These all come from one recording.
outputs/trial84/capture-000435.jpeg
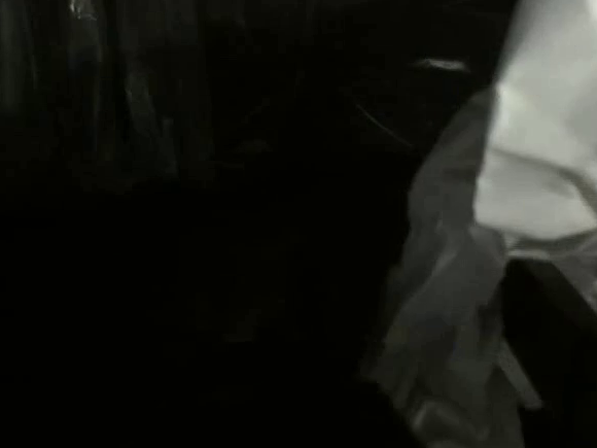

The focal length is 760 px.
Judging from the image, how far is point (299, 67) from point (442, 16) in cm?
approximately 9.0 cm
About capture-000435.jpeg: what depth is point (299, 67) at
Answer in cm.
approximately 45.5 cm
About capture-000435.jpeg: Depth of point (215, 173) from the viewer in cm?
approximately 47.7 cm
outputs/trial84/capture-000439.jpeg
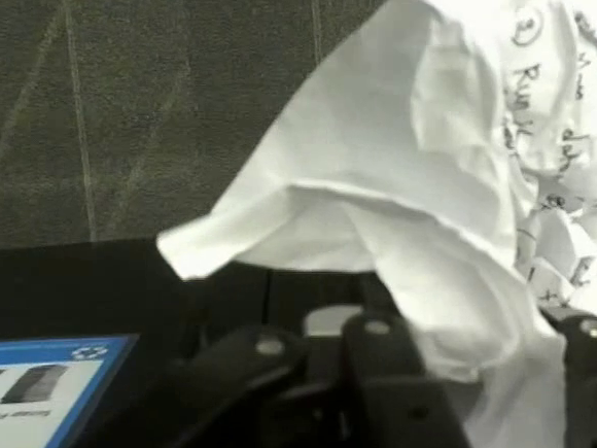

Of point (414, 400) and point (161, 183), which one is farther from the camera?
point (161, 183)
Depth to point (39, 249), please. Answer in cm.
approximately 95.5 cm
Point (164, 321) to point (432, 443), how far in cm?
approximately 51.7 cm
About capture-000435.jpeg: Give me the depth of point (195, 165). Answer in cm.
approximately 47.6 cm
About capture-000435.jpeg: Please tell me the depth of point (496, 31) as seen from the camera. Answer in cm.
approximately 44.4 cm
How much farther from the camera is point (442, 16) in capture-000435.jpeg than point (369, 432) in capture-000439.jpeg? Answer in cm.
34.8 cm
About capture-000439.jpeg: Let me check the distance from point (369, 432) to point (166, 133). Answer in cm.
approximately 90.1 cm
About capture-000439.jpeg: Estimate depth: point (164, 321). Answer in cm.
approximately 59.3 cm
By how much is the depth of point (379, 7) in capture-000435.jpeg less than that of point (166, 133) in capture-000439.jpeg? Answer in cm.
52.0 cm
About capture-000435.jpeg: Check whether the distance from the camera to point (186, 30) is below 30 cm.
nope
